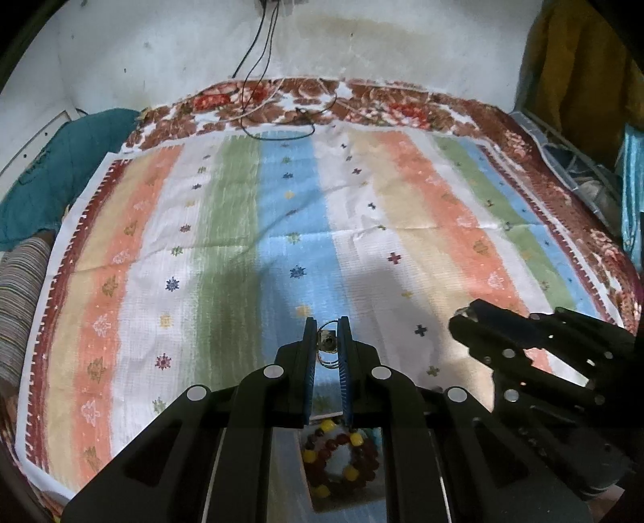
[request] how far away is point (510,127) from the camera in this shot
[millimetres]
[reply] Approximately 750 mm
[request] For this image, determine the depth of point (431,294). [millimetres]
[reply] Approximately 328 mm
[request] Checking: how far is point (451,368) from my camera right now? [millimetres]
[reply] Approximately 264 mm
[request] Point (493,94) and point (206,229): distance? [millimetres]
[reply] Approximately 1337 mm
